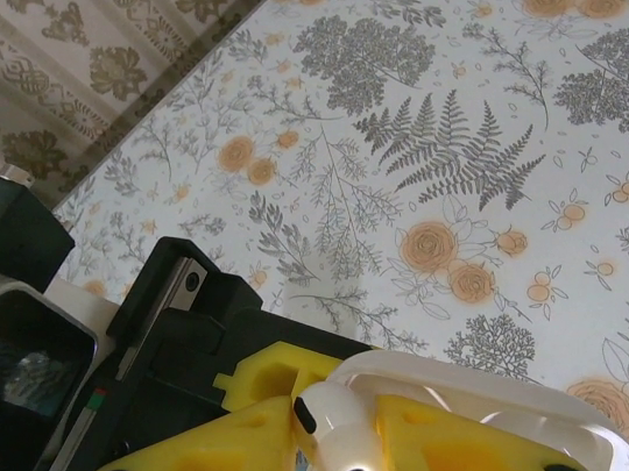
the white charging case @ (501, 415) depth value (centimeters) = 8
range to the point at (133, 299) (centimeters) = 13
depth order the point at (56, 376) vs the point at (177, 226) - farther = point at (177, 226)
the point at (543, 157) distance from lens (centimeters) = 32
